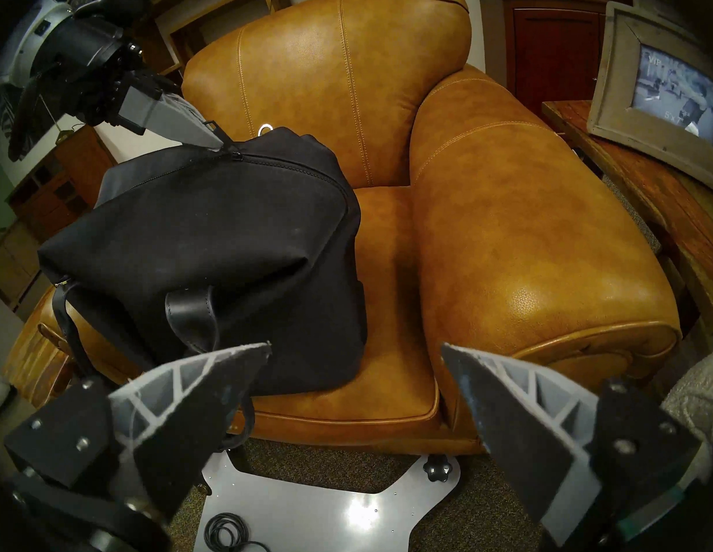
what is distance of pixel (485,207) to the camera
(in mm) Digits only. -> 303
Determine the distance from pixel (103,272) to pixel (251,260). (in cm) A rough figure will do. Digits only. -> 15
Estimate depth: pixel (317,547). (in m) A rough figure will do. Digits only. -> 0.54
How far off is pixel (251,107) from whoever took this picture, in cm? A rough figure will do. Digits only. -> 68
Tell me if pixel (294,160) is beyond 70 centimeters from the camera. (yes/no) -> No
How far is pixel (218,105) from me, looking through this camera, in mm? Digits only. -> 703
